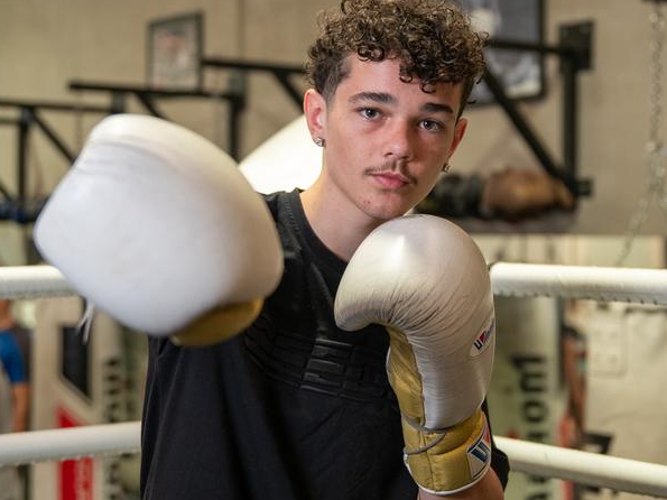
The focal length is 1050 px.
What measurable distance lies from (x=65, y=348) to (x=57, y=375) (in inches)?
2.8

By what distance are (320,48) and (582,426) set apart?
51.6 inches

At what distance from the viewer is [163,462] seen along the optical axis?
96cm

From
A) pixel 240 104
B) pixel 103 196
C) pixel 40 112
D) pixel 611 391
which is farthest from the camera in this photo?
pixel 40 112

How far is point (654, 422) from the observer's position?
77.8 inches

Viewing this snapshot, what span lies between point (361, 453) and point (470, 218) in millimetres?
1980

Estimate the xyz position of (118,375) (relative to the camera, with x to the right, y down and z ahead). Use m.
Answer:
(-0.55, 0.32, 2.69)

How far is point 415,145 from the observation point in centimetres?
96

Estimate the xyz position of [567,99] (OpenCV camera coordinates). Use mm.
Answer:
(629, -405, 2807)

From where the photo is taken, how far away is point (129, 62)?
4.70 meters

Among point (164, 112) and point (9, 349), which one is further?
point (164, 112)

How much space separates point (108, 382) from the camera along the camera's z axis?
8.81 ft

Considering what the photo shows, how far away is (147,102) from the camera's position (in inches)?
147

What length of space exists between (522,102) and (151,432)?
2.15 m

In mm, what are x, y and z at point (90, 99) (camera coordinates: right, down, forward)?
(-1155, -716, 4968)

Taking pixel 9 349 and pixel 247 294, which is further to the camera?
pixel 9 349

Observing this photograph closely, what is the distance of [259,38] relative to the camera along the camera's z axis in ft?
12.9

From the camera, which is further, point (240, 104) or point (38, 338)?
point (240, 104)

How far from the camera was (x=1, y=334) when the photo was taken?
115 inches

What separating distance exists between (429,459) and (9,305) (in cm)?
241

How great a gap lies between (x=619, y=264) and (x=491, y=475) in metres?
1.07

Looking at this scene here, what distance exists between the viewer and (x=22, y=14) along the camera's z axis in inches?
217

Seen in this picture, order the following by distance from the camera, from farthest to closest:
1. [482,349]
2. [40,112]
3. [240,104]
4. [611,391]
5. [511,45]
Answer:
[40,112] → [240,104] → [511,45] → [611,391] → [482,349]
